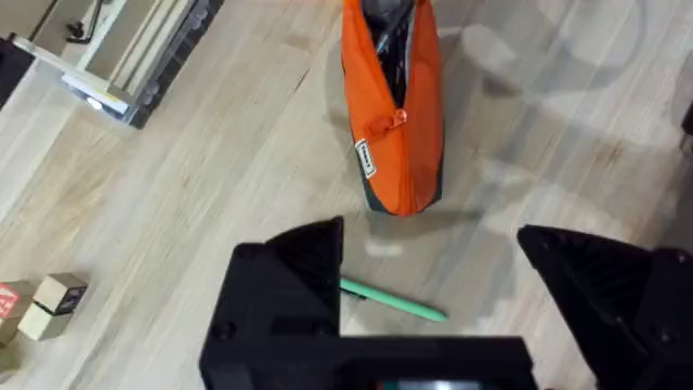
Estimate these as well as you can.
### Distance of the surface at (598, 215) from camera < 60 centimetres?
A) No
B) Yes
B)

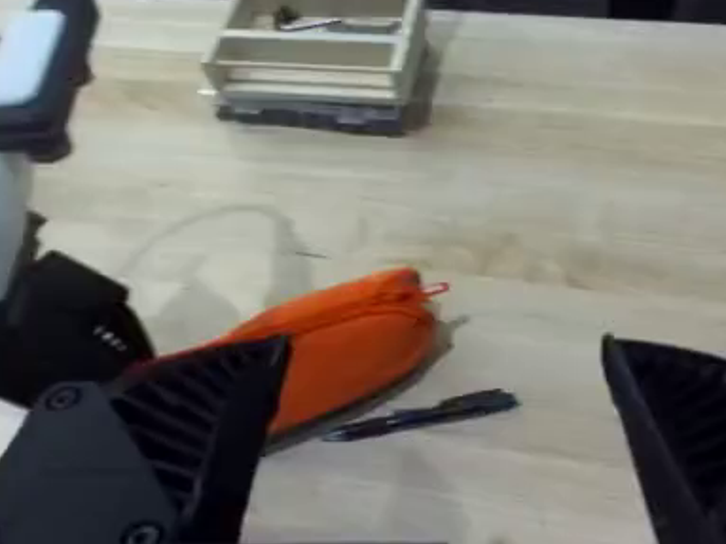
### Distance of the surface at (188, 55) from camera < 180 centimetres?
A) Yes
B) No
A)

